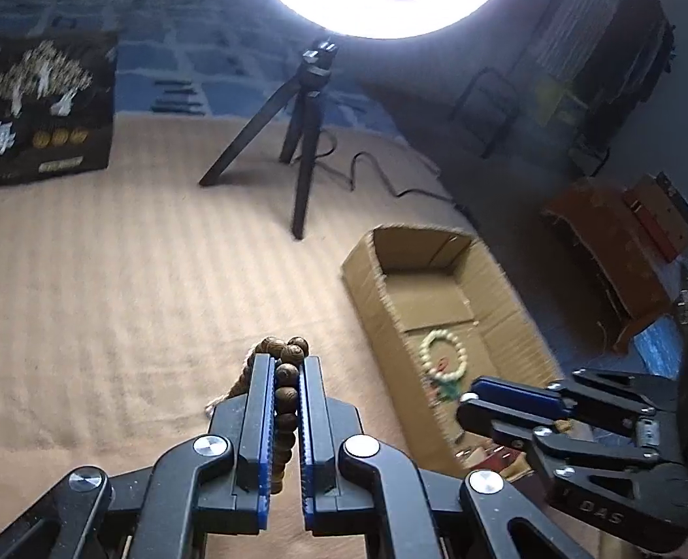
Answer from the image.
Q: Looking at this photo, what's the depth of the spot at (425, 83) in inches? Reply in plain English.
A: Measured from the camera, the spot at (425, 83) is 77.3 inches away.
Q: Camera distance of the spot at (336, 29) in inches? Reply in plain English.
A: Seen from the camera, the spot at (336, 29) lies at a depth of 12.2 inches.
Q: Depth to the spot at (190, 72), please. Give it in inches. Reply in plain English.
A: Relative to the camera, the spot at (190, 72) sits at a depth of 23.8 inches.
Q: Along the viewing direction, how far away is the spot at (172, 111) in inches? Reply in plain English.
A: From the viewpoint of this photo, the spot at (172, 111) is 20.0 inches away.
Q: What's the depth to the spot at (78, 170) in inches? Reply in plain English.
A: From the lens, the spot at (78, 170) is about 13.6 inches away.
